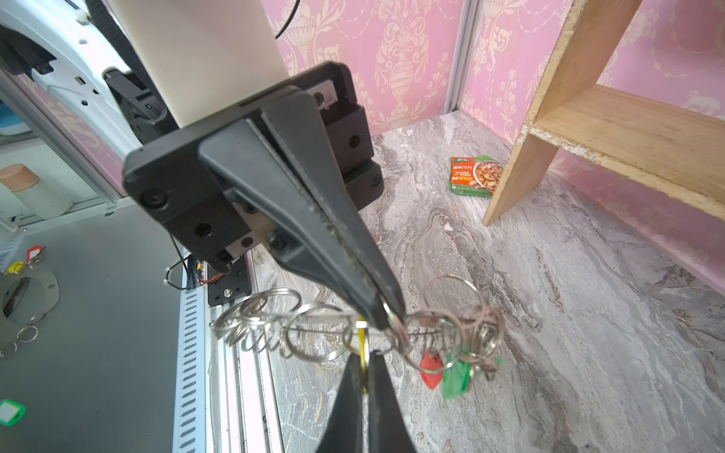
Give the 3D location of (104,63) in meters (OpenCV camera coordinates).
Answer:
(-0.214, -0.121, 0.209)

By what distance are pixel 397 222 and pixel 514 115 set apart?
471 millimetres

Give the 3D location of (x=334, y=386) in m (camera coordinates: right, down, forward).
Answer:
(-0.043, 0.220, 0.360)

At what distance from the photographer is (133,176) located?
8.3 centimetres

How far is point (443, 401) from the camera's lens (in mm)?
343

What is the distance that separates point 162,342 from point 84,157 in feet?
1.534

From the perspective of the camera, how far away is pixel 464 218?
549 millimetres

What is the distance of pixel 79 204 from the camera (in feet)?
2.086

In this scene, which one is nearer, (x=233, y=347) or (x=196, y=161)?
(x=196, y=161)

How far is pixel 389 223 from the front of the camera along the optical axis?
1.798 ft

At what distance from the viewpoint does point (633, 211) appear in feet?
1.713

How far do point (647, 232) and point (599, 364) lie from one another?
12.60 inches

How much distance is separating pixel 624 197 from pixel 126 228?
1082mm

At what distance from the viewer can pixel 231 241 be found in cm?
12.1

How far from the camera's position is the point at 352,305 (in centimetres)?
7.7

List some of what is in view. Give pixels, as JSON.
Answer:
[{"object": "green-tagged key", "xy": [455, 376]}, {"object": "yellow-tagged key", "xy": [363, 341]}, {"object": "red-tagged key", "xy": [429, 364]}]

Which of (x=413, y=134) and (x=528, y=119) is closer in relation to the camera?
(x=528, y=119)

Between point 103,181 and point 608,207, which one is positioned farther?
point 103,181
